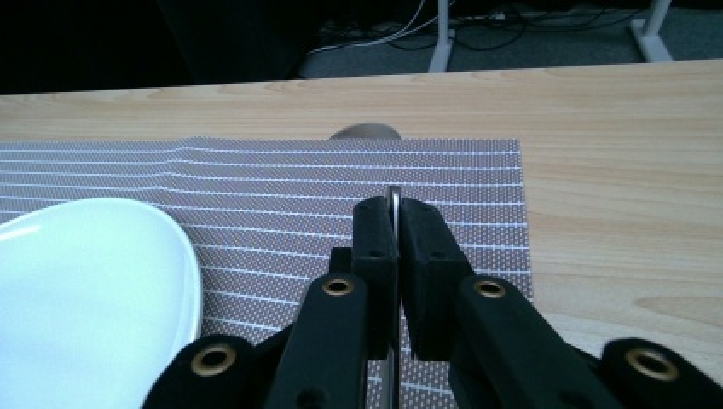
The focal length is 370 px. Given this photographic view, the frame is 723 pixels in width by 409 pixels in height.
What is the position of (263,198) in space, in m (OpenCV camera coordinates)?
(-0.056, -0.004, 0.215)

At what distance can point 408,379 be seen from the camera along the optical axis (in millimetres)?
126

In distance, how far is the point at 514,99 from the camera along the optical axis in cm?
23.6

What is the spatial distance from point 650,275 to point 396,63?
5.092 ft

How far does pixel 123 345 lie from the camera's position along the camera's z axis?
0.160 meters

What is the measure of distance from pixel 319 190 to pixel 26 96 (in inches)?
15.56

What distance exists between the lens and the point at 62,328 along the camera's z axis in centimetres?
17.3

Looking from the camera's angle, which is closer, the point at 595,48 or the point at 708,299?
the point at 708,299

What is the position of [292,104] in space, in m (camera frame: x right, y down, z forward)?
(-0.051, -0.077, 0.281)

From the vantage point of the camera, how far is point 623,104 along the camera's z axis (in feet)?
0.704

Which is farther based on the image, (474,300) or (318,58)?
(318,58)

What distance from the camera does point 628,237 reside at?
15.7 cm

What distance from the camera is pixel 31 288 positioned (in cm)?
19.3

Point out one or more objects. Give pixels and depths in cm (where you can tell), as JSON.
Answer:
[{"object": "thin metal utensil", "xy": [393, 195]}, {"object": "striped placemat", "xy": [282, 183], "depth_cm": 22.1}, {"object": "white plate", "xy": [80, 288], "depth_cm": 18.7}]

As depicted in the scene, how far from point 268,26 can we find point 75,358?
1.426m

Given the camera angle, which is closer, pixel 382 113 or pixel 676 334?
pixel 676 334

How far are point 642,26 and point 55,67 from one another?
2010 millimetres

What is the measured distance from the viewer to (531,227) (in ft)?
0.556
